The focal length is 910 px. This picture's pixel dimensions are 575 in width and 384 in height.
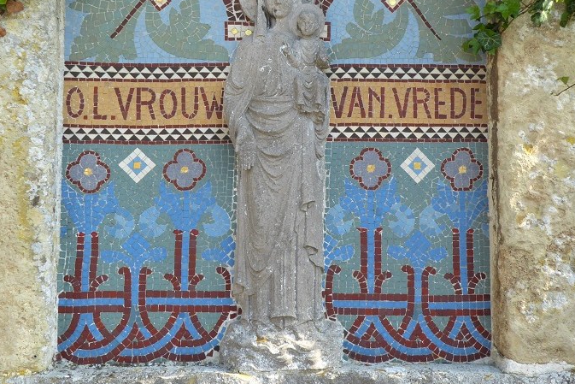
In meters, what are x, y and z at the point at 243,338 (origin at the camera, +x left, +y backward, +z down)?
(0.21, -4.45, 0.71)

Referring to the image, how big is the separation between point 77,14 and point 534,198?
2523 mm

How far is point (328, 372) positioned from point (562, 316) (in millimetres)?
1168

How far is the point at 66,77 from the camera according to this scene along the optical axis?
4699mm

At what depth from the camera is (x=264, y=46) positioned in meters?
4.59

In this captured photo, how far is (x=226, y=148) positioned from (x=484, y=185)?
135 centimetres

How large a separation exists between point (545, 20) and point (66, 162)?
2525 millimetres

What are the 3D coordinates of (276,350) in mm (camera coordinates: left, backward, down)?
(53, -4395, 762)

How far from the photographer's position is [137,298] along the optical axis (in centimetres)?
460

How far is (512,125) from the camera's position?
449cm

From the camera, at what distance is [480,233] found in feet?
15.4

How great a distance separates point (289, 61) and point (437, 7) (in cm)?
88

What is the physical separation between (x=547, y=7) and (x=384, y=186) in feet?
3.93

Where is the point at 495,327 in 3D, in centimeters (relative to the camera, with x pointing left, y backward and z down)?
(-105, -458, 68)

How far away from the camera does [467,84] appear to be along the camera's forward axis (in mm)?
4758

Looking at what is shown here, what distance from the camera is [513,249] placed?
4.44m

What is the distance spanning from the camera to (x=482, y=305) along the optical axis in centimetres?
465

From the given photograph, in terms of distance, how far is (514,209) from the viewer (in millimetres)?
4440
